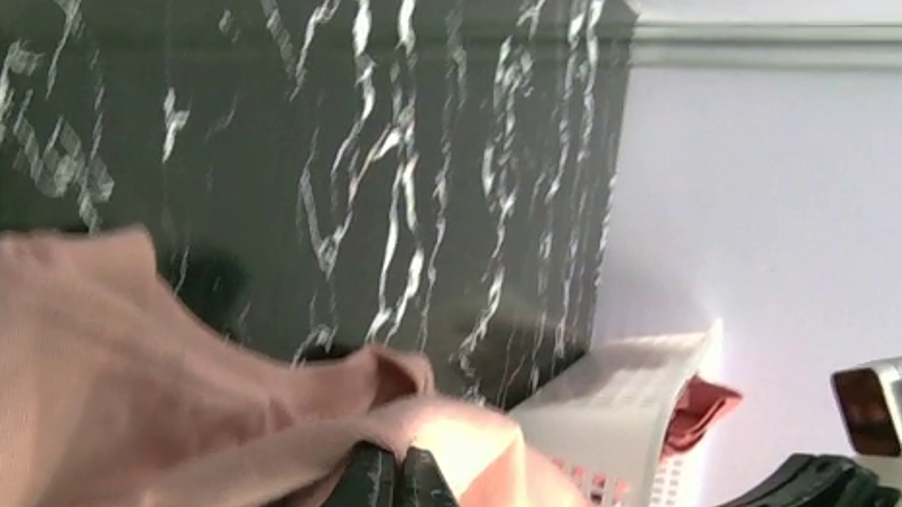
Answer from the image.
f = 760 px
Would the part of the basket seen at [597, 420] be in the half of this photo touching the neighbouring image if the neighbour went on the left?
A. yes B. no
B
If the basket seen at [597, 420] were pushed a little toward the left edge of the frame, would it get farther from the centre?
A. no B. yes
A
